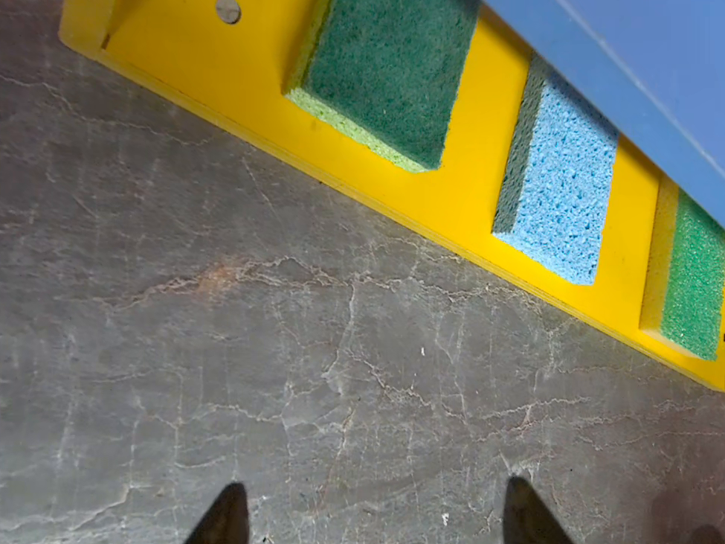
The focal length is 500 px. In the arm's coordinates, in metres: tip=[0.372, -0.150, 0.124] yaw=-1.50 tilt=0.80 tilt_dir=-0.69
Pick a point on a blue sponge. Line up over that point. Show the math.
Blue sponge: pixel (552, 208)
Going straight down, the gripper lands at: (194, 391)
Offset right in the picture ≈ 0.180 m
Offset up in the picture ≈ 0.071 m
Picture right, in the arm's axes = (cos(yaw), sin(yaw)) = (cos(-1.50), sin(-1.50)) = (0.071, -0.997)
Picture up, in the arm's axes = (-sin(yaw), cos(yaw)) = (0.997, 0.071)
Move = offset right * picture right + offset up * picture up = 0.180 * (0.071, -0.997) + 0.071 * (0.997, 0.071) = (0.084, -0.174) m
New position = tip + move = (0.372, -0.150) + (0.084, -0.174) = (0.456, -0.324) m
Length of the move = sqrt(0.084^2 + (-0.174)^2) = 0.193 m
Lined up before the move (within 0.02 m)? 0.193 >= 0.02, so no
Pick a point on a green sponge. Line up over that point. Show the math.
Green sponge: pixel (374, 80)
Going straight down, the gripper lands at: (194, 391)
Offset right in the picture ≈ 0.059 m
Offset up in the picture ≈ 0.112 m
Picture right, in the arm's axes = (cos(yaw), sin(yaw)) = (cos(-1.50), sin(-1.50)) = (0.071, -0.997)
Picture up, in the arm's axes = (-sin(yaw), cos(yaw)) = (0.997, 0.071)
Move = offset right * picture right + offset up * picture up = 0.059 * (0.071, -0.997) + 0.112 * (0.997, 0.071) = (0.116, -0.051) m
New position = tip + move = (0.372, -0.150) + (0.116, -0.051) = (0.488, -0.201) m
Length of the move = sqrt(0.116^2 + (-0.051)^2) = 0.127 m
Lined up before the move (within 0.02 m)? 0.127 >= 0.02, so no
